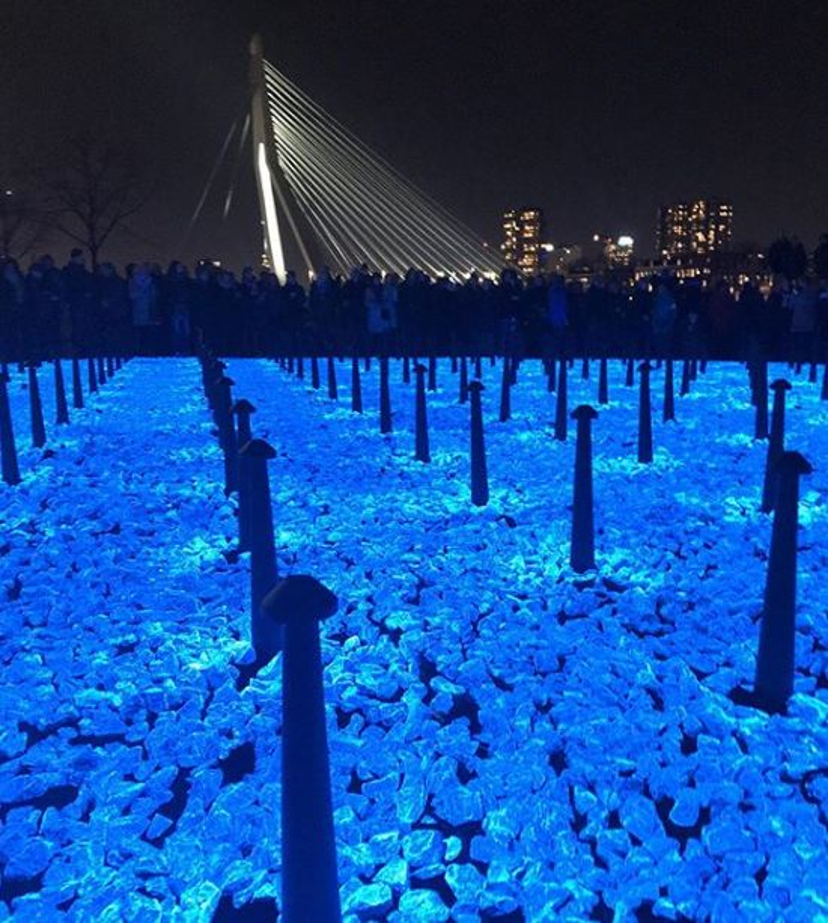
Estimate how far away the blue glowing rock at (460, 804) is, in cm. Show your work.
Edges: (431, 804), (482, 804)
Physical size ≈ 19.1 cm
Size in the image = 482 − 431 = 51 px
Focal length ≈ 970 px
Depth = focal length × physical size ÷ size in the image = 970 × 19.1 ÷ 51 = 363.3 cm
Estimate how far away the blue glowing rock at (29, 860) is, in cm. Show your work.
Edges: (0, 856), (53, 856)
Physical size ≈ 18.0 cm
Size in the image = 53 − 0 = 53 px
Depth = focal length × physical size ÷ size in the image = 970 × 18.0 ÷ 53 = 329.4 cm
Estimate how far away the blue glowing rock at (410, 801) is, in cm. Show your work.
Edges: (415, 777), (408, 825)
Physical size ≈ 18.2 cm
Size in the image = √((415 − 408)² + (825 − 777)²) = 49 px
Depth = focal length × physical size ÷ size in the image = 970 × 18.2 ÷ 49 = 360.3 cm
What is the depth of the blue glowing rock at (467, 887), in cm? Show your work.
Edges: (466, 864), (465, 907)
Physical size ≈ 13.8 cm
Size in the image = √((466 − 465)² + (907 − 864)²) = 43 px
Depth = focal length × physical size ÷ size in the image = 970 × 13.8 ÷ 43 = 311.3 cm
